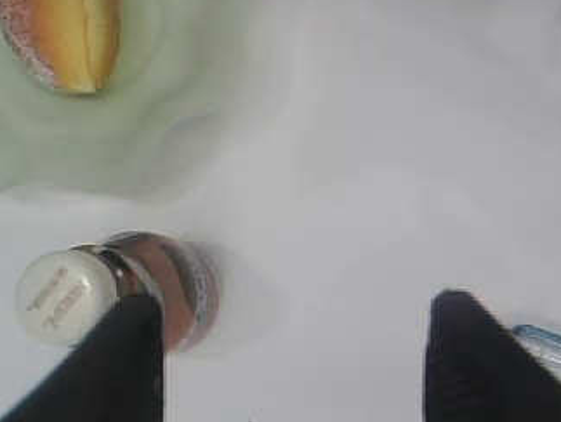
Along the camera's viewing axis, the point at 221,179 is 45.7 centimeters out.
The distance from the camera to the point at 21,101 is 46.8 centimeters.
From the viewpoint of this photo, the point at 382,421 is 43.6 centimeters away.
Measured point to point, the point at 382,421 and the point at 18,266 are 20.7 centimeters apart.
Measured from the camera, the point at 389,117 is 45.0 centimeters away.
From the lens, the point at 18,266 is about 46.4 centimeters away.
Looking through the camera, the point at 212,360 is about 44.8 centimeters away.
